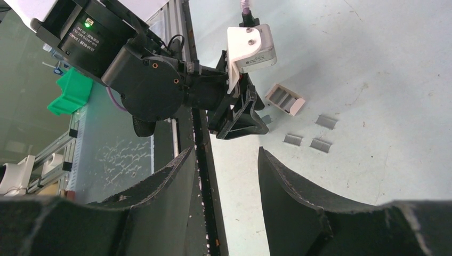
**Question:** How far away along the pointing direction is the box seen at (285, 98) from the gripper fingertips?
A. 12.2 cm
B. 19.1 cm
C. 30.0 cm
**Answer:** B

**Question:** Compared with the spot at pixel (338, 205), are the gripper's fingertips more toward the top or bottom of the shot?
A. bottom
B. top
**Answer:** B

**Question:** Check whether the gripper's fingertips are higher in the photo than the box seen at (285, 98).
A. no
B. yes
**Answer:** A

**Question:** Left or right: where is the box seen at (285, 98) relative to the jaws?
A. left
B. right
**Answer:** B

